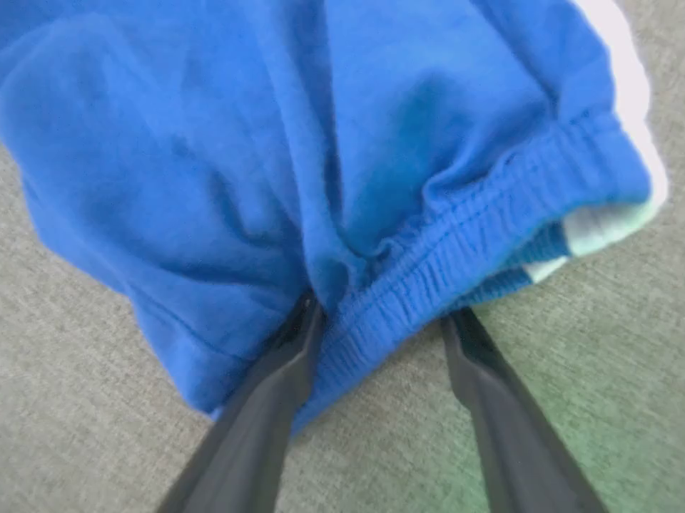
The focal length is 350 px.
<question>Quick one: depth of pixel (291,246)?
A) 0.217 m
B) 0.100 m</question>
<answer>B</answer>
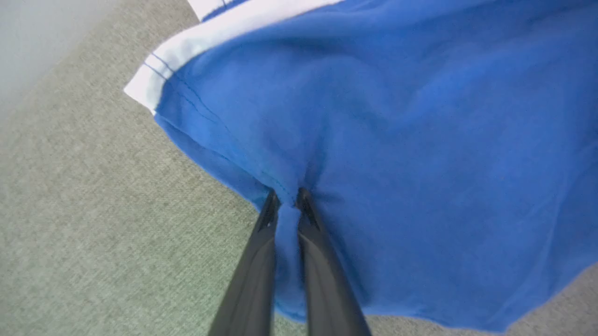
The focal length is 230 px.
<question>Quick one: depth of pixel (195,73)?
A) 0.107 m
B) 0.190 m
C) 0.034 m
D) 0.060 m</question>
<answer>A</answer>
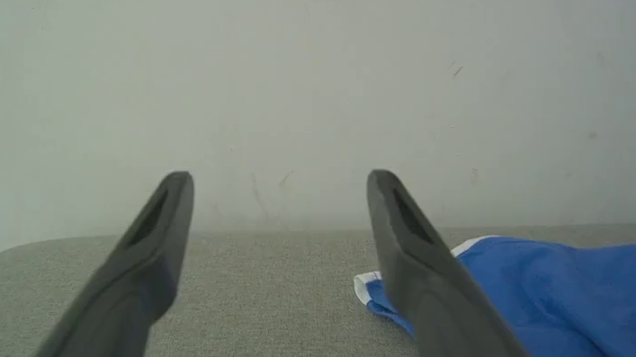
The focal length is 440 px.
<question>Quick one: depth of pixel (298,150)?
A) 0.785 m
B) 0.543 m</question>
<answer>B</answer>
